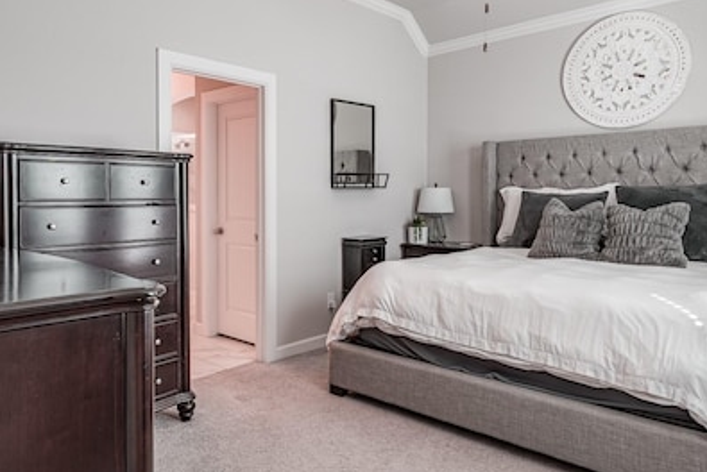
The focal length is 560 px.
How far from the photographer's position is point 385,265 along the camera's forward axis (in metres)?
3.20

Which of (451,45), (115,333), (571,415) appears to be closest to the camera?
(115,333)

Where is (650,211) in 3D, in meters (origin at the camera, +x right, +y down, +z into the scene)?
(1.77, -0.15, 3.44)

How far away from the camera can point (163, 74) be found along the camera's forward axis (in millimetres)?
3230

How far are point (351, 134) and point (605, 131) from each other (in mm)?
1946

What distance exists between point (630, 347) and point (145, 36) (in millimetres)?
2918

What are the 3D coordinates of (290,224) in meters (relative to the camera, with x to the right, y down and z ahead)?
(-0.47, -0.09, 4.11)

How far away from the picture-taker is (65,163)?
8.02 feet

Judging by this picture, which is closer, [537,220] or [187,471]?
[187,471]

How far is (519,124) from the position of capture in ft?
15.7

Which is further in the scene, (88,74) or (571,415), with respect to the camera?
(88,74)

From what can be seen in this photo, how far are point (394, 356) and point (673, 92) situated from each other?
280cm

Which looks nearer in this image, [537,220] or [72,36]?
[72,36]

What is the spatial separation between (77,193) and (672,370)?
254 cm

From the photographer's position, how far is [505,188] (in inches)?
186

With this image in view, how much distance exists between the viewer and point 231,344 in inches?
184

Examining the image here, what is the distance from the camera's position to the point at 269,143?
3.91 m

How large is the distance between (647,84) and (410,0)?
1966 mm

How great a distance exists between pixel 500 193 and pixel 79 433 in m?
4.28

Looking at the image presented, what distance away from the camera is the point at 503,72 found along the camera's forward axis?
482 centimetres

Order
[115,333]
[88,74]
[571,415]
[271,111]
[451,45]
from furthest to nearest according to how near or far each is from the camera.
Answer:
[451,45], [271,111], [88,74], [571,415], [115,333]

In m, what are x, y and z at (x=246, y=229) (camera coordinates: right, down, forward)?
(-0.89, -0.06, 4.61)

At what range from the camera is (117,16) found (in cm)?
300
